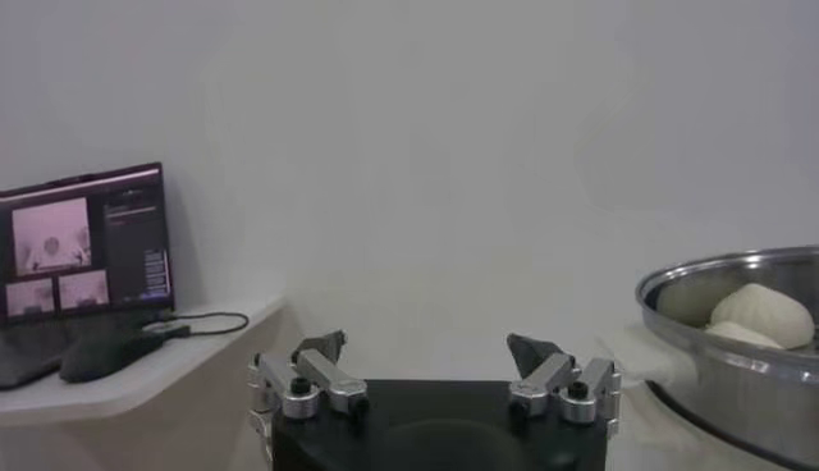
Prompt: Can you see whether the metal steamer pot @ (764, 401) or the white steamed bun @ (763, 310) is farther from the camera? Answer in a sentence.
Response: Of the metal steamer pot @ (764, 401) and the white steamed bun @ (763, 310), the more remote from the camera is the white steamed bun.

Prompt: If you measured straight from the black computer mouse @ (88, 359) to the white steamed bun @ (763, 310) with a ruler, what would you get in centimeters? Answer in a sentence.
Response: A string stretched from the black computer mouse @ (88, 359) to the white steamed bun @ (763, 310) would measure 68.0 cm.

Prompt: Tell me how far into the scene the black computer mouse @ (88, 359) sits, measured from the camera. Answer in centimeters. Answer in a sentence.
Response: The depth at the black computer mouse @ (88, 359) is 44.4 cm.

